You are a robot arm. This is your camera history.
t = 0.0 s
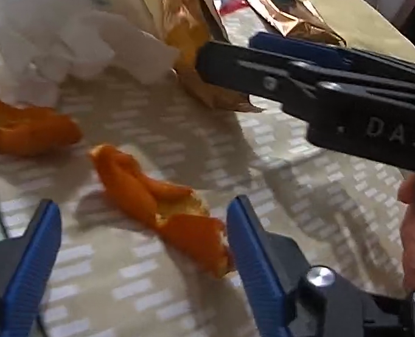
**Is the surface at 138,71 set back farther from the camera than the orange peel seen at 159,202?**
Yes.

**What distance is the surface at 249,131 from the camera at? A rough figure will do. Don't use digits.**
Twenty-two centimetres.

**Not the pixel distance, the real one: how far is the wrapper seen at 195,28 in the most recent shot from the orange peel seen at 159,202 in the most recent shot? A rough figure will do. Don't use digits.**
Nine centimetres.

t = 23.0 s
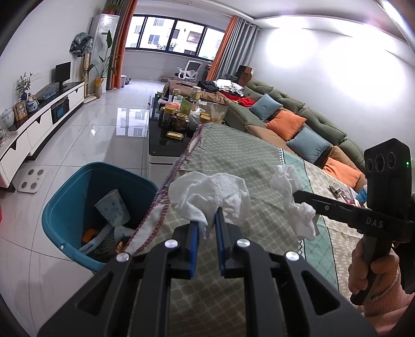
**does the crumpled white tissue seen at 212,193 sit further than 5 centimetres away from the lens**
Yes.

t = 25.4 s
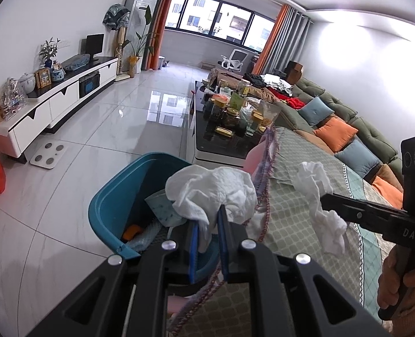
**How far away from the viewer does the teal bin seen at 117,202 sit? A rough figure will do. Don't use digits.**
Twenty-six centimetres.

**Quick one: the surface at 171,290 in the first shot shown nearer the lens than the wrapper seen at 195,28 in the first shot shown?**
Yes.

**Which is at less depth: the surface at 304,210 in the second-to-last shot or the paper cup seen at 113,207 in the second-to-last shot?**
The surface at 304,210 in the second-to-last shot.

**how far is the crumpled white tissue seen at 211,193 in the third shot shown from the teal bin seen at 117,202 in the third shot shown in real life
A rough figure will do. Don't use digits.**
Twenty-one centimetres.

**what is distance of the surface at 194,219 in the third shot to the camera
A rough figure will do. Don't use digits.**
Ten centimetres.

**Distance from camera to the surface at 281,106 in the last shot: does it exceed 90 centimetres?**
Yes.

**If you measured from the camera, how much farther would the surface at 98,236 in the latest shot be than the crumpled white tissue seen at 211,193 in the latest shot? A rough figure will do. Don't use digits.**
Five centimetres.

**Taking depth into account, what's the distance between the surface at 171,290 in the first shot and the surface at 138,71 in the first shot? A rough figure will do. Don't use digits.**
Eleven centimetres.

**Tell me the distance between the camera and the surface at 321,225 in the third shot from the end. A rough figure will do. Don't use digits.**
Twenty centimetres.

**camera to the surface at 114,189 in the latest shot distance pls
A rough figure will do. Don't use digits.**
Twenty-four centimetres.

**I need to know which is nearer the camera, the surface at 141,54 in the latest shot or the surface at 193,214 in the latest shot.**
The surface at 193,214 in the latest shot.

